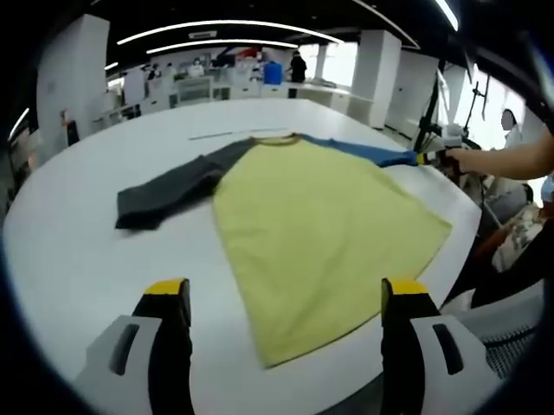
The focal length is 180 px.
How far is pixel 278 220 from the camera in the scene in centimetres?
23.8

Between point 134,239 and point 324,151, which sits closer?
point 134,239

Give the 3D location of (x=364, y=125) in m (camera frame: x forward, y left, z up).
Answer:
(0.708, -0.355, 0.348)

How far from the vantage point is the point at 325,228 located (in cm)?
23.5

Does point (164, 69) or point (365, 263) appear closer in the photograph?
point (365, 263)

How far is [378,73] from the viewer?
283.0 cm

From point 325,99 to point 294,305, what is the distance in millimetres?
3159

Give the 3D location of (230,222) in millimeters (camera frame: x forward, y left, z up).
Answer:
(229, 70, -24)

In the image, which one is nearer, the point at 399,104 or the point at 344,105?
the point at 344,105

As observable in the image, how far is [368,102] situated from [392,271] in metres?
4.244

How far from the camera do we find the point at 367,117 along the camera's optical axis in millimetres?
3480

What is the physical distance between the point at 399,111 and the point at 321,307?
4998mm

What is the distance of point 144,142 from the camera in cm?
42.9

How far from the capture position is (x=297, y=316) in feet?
0.481

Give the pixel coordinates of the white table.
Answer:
(78,259)

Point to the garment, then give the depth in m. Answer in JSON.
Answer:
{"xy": [320, 233], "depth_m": 0.228}

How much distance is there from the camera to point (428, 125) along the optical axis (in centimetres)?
57.6

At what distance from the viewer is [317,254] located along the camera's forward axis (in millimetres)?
203

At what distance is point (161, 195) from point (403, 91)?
507.9 centimetres
